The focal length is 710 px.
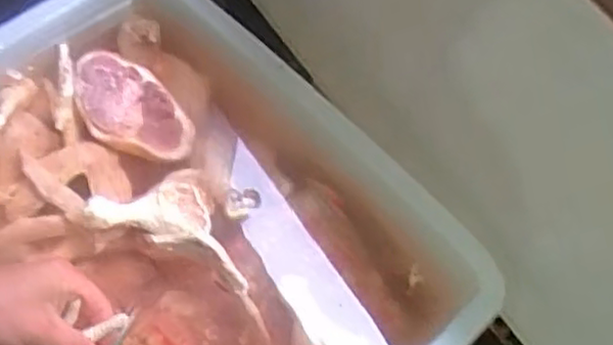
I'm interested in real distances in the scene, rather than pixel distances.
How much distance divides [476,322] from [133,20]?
1.380 ft

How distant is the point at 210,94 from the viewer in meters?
0.732

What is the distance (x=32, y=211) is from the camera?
0.615m

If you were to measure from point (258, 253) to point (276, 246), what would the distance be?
0.021m

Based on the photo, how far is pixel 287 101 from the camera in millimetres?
721

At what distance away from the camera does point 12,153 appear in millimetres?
642

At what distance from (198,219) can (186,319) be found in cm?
9.0

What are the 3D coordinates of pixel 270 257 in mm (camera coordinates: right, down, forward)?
(-34, 77, 637)

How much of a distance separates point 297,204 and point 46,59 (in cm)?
28.0

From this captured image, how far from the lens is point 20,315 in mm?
439

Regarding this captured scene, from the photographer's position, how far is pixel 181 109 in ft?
2.279

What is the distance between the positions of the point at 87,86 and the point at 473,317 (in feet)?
1.304

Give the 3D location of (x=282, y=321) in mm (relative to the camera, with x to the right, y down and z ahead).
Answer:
(-23, 134, 632)

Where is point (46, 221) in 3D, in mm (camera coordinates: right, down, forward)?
(-235, 43, 614)

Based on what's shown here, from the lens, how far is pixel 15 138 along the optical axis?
0.642 meters

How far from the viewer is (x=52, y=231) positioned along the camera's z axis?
24.12 inches

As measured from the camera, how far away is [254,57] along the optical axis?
71.6cm

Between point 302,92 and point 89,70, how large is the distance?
206 millimetres
